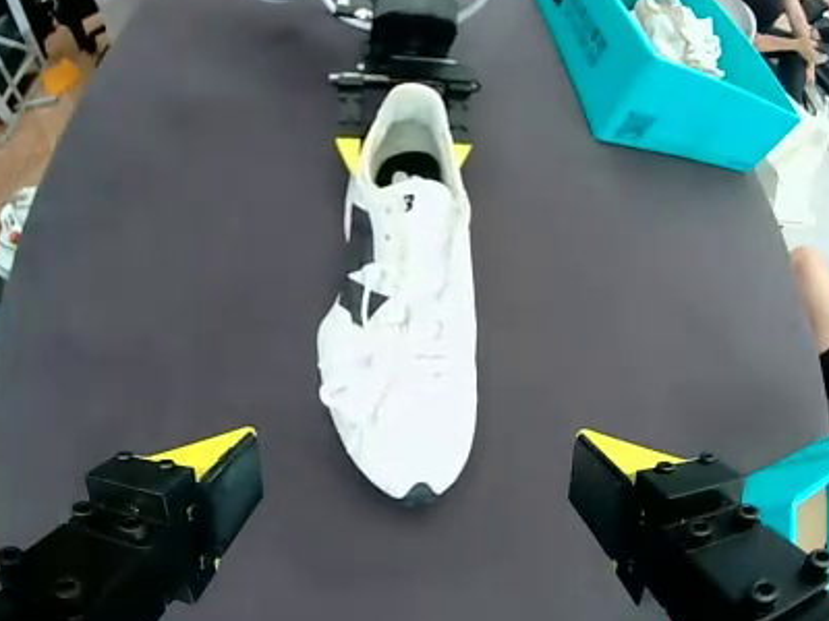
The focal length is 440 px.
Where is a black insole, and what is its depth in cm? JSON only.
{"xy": [417, 164], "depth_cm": 35.9}
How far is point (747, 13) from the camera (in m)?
1.027
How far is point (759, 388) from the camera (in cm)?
37.5
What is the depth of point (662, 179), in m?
0.470
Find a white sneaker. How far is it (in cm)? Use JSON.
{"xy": [398, 328], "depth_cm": 27.2}
